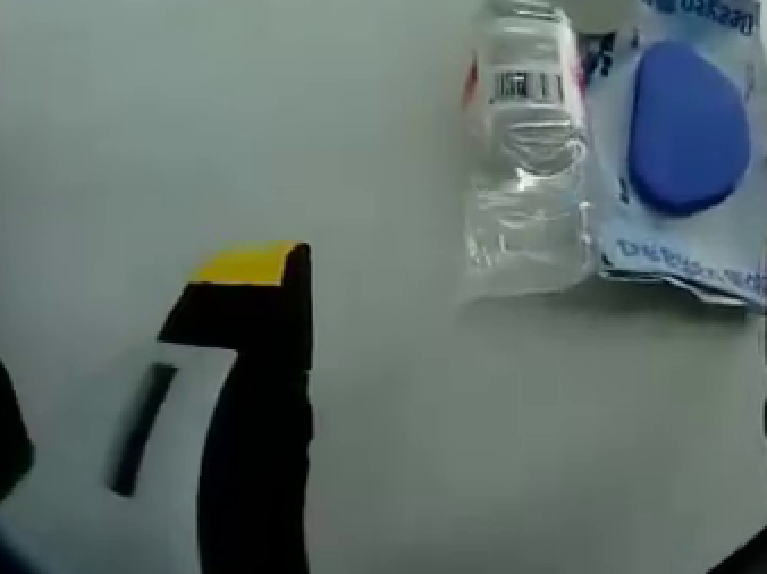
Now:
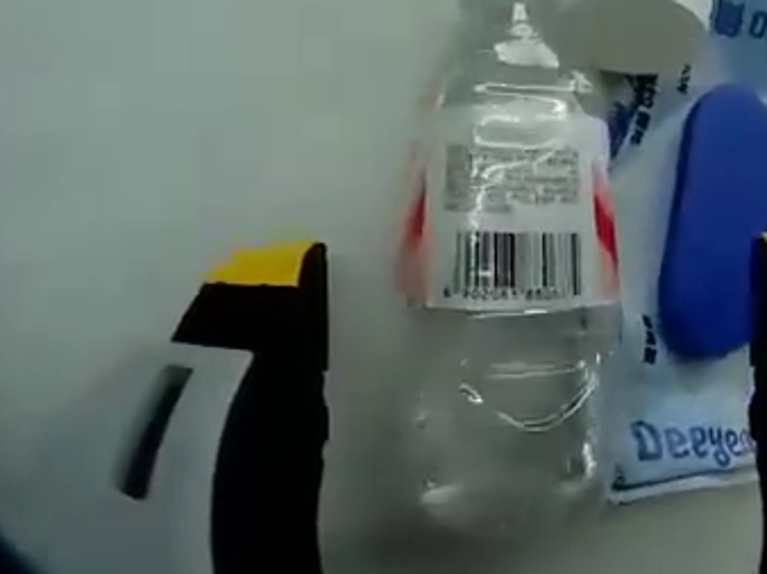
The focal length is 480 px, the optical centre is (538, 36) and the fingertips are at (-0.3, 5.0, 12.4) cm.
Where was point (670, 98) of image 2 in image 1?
[626, 49]
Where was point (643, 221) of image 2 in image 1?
[613, 121]
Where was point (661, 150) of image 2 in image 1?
[622, 80]
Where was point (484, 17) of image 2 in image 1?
out of view
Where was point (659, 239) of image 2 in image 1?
[625, 133]
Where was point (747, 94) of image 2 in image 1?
[684, 48]
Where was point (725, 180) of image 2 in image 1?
[671, 99]
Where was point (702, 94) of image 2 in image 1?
[649, 46]
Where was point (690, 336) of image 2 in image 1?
[654, 192]
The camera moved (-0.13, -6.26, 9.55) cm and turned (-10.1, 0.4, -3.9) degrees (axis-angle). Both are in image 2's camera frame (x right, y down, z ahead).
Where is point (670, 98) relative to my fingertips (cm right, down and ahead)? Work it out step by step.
In image 1: (626, 49)
Lens distortion: small
Corrected for the turn = (626, 49) rotated by (10.1, -0.4, 3.9) degrees = (625, -30)
Disparity in y = -30 - 98 = -128 px
Pixels from centre = -30 - 36 = -66 px
Depth = (focal length · move down - pixels from centre · move ahead) / disparity = (480 · (-6.26) - (-66) · 9.55) / (-128) = (-3004.8 - (-630.3)) / (-128) = -2374.5 / (-128) = 18.6 cm
Right of the camera ≈ 5.2 cm
Down from the camera ≈ 2.5 cm
From the fingertips = (right, down, depth) - fingertips = (5.2, 2.5, 18.6) - (-0.3, 5.0, 12.4) = (5.5, -2.5, 6.2) cm
If I closed now, would that point be between the fingertips? no
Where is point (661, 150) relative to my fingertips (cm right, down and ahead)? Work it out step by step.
In image 1: (622, 80)
Lens distortion: small
Corrected for the turn = (622, 80) rotated by (10.1, -0.4, 3.9) degrees = (618, 1)
Disparity in y = 1 - 150 = -149 px
Pixels from centre = 1 - 36 = -35 px
Depth = (focal length · move down - pixels from centre · move ahead) / disparity = (480 · (-6.26) - (-35) · 9.55) / (-149) = (-3004.8 - (-334.25)) / (-149) = -2670.55 / (-149) = 17.9 cm
Right of the camera ≈ 4.8 cm
Down from the camera ≈ 4.5 cm
From the fingertips = (right, down, depth) - fingertips = (4.8, 4.5, 17.9) - (-0.3, 5.0, 12.4) = (5.1, -0.5, 5.5) cm
If I closed now, would that point be between the fingertips? no
